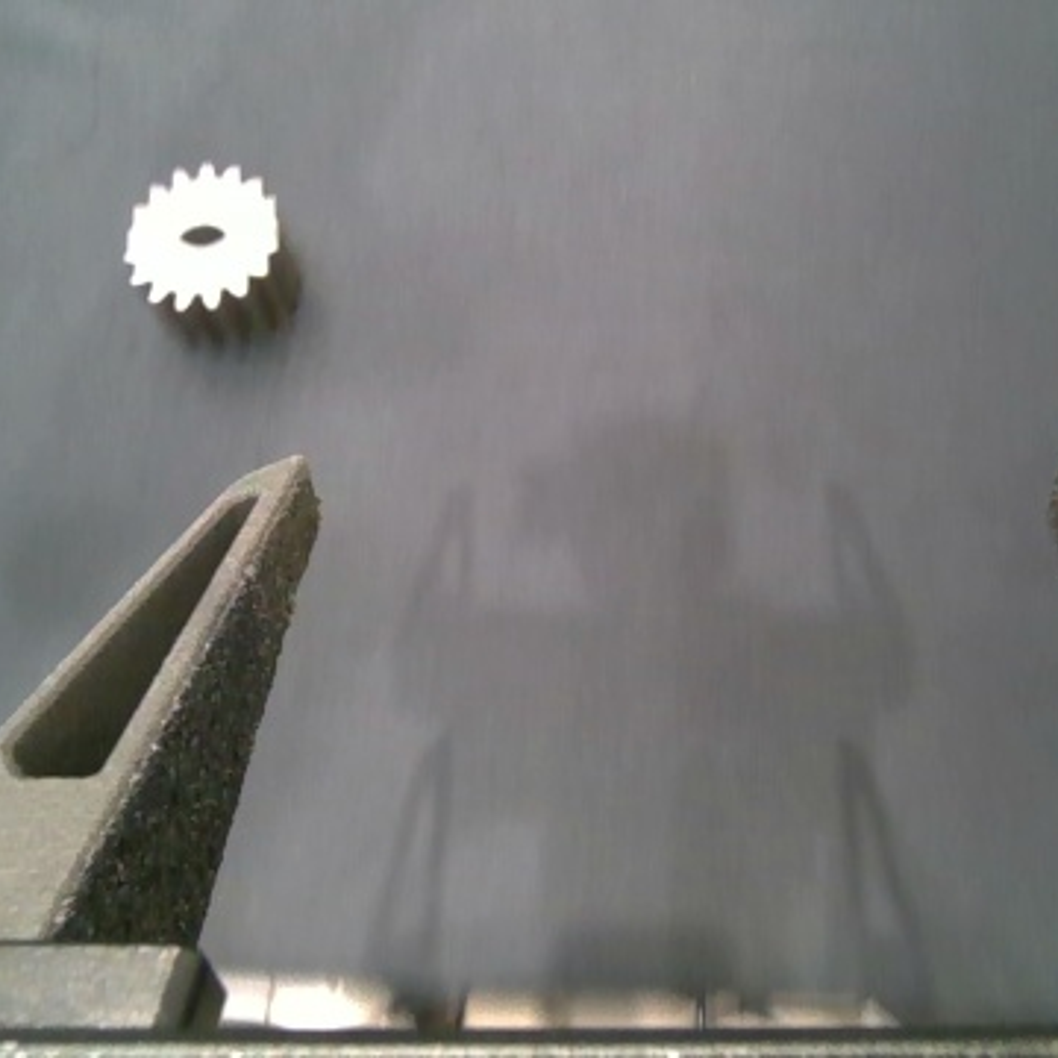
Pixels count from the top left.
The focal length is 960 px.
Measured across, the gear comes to 4.1 centimetres.
